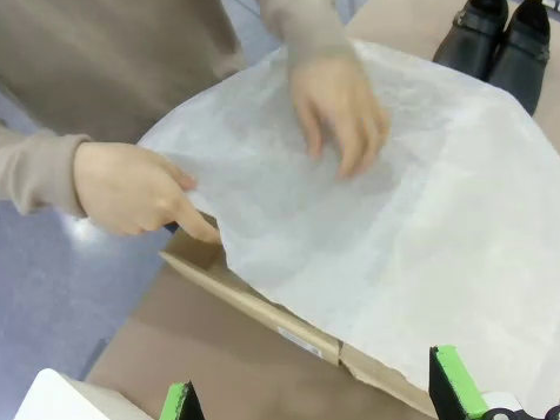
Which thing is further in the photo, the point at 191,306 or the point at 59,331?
the point at 59,331

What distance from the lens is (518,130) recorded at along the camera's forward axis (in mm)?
422

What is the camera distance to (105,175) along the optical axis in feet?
1.141

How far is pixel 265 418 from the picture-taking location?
17.91 inches

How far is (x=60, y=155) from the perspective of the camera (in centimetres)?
34.9

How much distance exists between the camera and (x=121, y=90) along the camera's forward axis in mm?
532

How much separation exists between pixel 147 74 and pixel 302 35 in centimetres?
24.2

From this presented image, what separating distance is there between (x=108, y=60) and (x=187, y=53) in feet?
0.411

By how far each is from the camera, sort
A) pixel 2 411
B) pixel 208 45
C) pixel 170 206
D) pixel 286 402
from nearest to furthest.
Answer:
pixel 170 206
pixel 286 402
pixel 208 45
pixel 2 411

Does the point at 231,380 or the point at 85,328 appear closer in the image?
the point at 231,380

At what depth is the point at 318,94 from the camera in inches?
15.44

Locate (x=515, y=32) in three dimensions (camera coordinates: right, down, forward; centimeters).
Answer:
(34.6, -26.8, 52.8)

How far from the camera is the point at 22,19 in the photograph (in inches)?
15.38

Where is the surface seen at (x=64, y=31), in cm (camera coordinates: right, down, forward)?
(-25.3, -21.4, 43.0)

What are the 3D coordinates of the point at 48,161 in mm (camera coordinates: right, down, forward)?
(-210, -47, 350)

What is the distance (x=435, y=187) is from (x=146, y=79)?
40.0 cm

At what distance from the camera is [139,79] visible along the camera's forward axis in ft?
1.775

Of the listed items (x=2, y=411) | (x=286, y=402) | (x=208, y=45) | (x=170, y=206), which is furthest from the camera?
(x=2, y=411)

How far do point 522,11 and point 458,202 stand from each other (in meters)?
0.403

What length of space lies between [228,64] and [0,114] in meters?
2.338

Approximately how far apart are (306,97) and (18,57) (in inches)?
13.82

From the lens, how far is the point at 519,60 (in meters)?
0.529

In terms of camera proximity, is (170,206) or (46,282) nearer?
(170,206)
